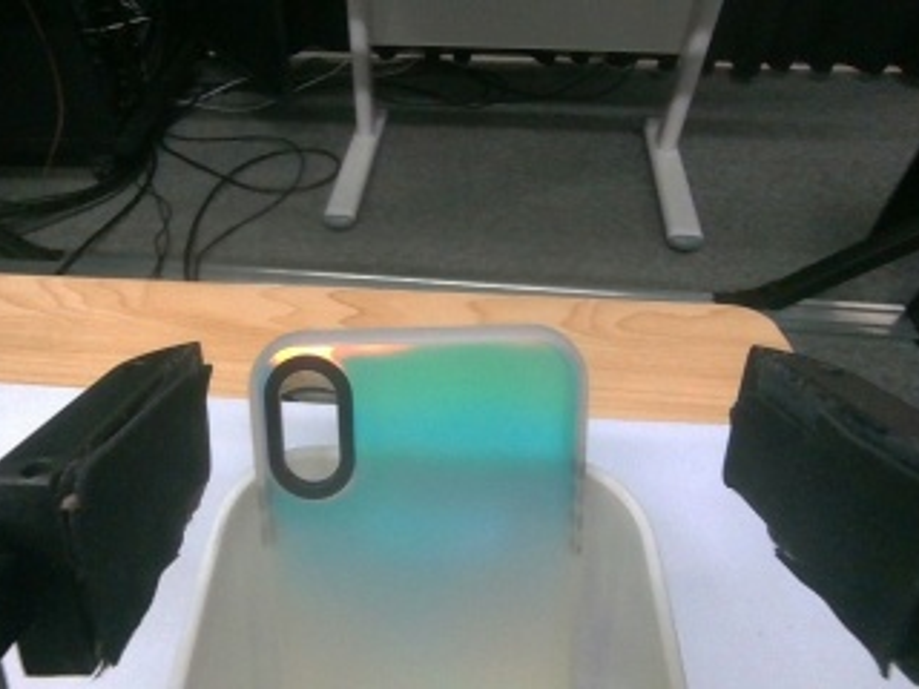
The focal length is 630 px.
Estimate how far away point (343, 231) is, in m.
1.410
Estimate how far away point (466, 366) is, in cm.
13.5
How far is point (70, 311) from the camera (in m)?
0.355
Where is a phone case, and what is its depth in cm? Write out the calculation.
Location: (423, 538)
Edges: (262, 508), (578, 508)
Apparent size = 578 − 262 = 316 px
True size ≈ 7.4 cm
Depth = focal length × true size / apparent size = 630 × 7.4 / 316 = 14.8 cm
